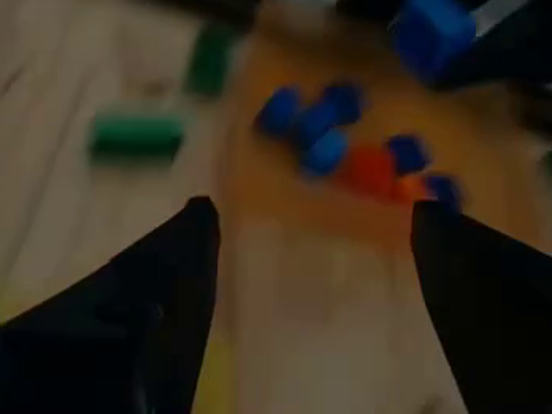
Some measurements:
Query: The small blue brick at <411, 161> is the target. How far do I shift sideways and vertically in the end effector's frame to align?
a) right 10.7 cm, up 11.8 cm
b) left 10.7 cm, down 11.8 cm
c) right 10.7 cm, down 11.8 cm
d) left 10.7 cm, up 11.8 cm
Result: c)
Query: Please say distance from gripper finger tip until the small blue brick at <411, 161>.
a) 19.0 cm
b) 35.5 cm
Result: b)
